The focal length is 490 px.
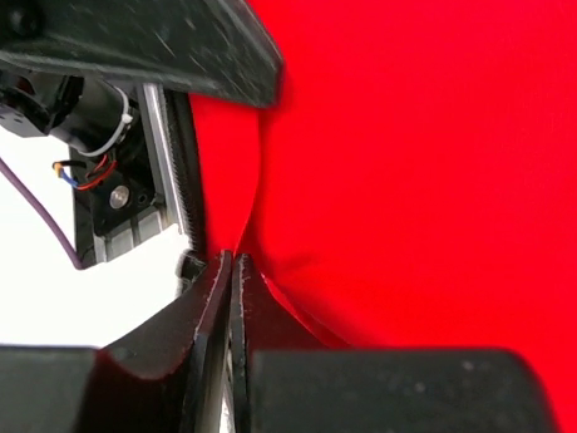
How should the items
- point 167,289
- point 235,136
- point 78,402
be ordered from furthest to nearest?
1. point 167,289
2. point 235,136
3. point 78,402

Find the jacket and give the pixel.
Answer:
(442, 90)

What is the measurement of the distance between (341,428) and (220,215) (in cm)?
13.0

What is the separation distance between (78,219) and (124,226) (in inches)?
2.54

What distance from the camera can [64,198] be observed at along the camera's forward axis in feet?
1.456

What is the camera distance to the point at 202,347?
0.257 feet

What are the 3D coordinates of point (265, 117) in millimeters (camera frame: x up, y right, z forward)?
(32, -8, 158)

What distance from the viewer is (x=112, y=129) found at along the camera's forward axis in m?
0.394

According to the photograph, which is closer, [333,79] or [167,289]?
[333,79]

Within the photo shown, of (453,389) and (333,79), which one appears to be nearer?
(453,389)

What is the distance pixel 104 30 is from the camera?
0.125m

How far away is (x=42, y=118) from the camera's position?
13.34 inches

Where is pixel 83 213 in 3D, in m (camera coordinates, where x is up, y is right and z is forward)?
(0.002, -0.181, 0.422)

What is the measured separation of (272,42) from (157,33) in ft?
0.094

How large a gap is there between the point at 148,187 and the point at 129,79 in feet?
0.889

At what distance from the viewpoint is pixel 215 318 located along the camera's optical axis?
96mm

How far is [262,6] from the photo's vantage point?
156 millimetres

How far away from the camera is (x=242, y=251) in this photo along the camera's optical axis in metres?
0.159
